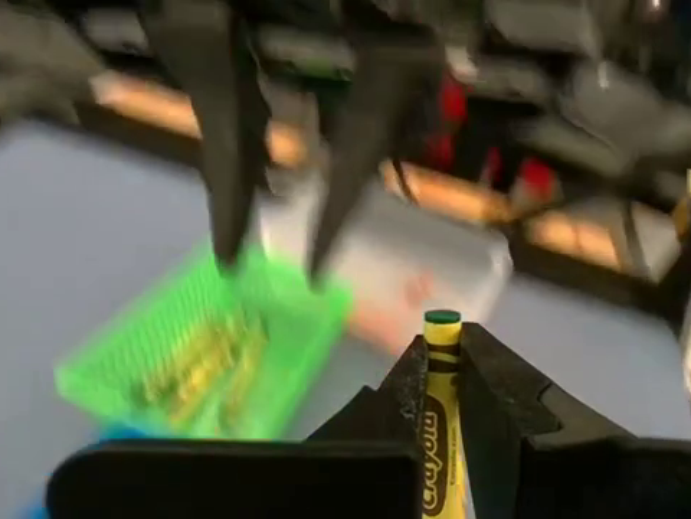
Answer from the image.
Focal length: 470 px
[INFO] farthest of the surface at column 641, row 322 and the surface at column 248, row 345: The surface at column 641, row 322
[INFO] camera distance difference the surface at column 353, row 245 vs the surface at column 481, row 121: 278 millimeters
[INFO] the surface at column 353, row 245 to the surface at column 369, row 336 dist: 116 millimeters
